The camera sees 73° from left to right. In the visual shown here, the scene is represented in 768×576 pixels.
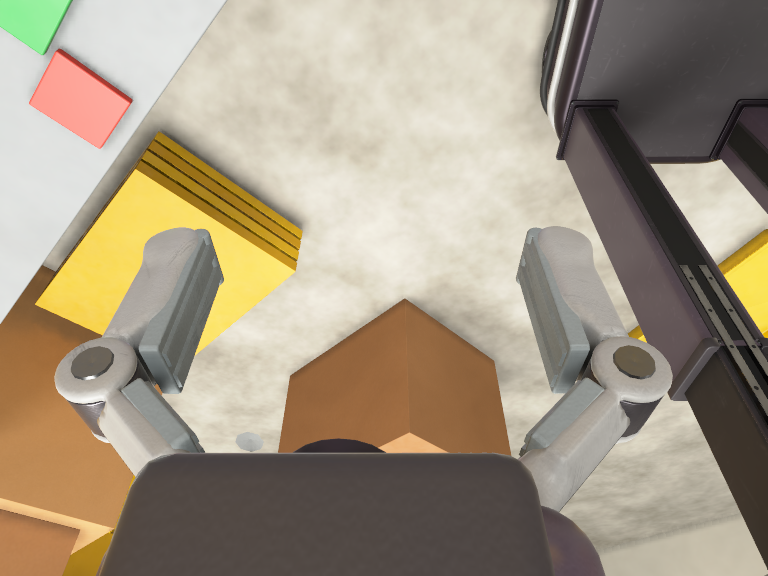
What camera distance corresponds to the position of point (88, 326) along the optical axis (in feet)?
5.61

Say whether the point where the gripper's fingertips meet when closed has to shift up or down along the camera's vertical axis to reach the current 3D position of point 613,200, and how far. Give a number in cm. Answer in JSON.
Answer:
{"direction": "up", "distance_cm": 14.5}

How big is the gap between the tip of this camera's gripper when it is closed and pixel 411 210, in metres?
1.53

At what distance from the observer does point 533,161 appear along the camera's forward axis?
149.9cm

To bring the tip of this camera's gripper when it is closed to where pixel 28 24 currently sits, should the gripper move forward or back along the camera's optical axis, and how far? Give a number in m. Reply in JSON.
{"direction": "forward", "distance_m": 0.309}

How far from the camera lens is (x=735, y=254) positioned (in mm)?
1736

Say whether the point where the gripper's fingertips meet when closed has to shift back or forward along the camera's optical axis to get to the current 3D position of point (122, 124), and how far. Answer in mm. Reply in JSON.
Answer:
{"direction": "forward", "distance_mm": 382}

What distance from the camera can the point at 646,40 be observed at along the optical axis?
3.276ft

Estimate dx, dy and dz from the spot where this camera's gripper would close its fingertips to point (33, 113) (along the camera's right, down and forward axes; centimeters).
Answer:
(-33.2, -15.9, 37.4)

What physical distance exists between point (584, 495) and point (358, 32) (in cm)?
299.3

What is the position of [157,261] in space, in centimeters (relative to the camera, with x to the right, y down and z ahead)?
(-4.6, -0.5, 10.6)

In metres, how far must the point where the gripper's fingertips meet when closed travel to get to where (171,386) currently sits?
0.05

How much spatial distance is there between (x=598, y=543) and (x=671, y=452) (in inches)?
55.42

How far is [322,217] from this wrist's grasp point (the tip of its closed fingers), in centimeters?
155.4

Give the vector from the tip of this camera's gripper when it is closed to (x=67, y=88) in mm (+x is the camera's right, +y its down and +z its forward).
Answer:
(-283, -172, 347)

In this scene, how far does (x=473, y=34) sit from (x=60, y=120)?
1.03 m

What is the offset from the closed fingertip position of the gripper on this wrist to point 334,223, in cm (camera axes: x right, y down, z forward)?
(-15.6, -20.0, 154.4)

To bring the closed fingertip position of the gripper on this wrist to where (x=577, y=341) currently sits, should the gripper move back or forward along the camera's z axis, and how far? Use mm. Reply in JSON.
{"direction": "back", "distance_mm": 29}

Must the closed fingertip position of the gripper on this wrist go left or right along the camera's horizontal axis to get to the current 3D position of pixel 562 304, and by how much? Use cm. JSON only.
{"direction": "right", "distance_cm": 3.7}

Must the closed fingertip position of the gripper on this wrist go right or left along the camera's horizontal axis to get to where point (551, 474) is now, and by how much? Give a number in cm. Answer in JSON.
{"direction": "right", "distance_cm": 2.8}
